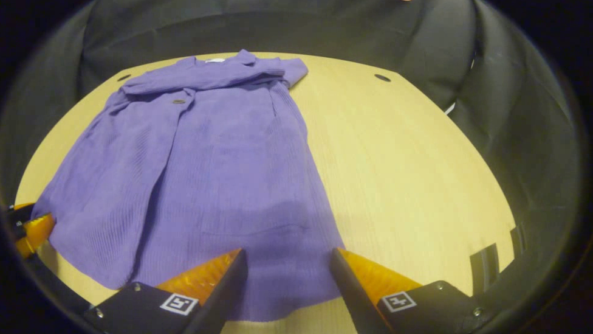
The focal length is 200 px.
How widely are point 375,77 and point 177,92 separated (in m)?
0.482

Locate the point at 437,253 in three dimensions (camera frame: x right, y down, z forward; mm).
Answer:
(146, 99, 143)

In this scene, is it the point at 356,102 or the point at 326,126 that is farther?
the point at 356,102

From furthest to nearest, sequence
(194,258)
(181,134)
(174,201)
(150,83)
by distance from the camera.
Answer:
(150,83) → (181,134) → (174,201) → (194,258)

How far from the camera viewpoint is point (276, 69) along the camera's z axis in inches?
10.38

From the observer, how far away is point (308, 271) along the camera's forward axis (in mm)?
122

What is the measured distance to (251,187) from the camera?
0.532 ft

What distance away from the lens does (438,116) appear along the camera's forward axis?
36.2cm

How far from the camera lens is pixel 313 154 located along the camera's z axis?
0.214m

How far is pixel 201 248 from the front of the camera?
120 millimetres

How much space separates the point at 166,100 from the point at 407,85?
1.999ft

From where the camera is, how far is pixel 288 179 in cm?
16.2

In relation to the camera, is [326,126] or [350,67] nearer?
[326,126]

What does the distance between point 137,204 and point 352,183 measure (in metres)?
0.199

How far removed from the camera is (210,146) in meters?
0.188

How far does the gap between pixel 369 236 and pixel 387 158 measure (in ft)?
0.398

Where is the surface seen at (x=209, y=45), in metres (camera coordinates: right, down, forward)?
(-0.278, -0.460, 0.479)

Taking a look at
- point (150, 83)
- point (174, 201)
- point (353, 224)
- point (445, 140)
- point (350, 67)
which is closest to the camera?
point (174, 201)

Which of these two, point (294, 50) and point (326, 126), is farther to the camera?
point (294, 50)

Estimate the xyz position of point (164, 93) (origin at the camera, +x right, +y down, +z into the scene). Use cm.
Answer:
(-21.4, -13.9, 24.5)

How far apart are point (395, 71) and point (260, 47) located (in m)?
0.474

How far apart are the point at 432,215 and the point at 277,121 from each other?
0.218 metres

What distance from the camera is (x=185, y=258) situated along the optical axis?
0.111 meters
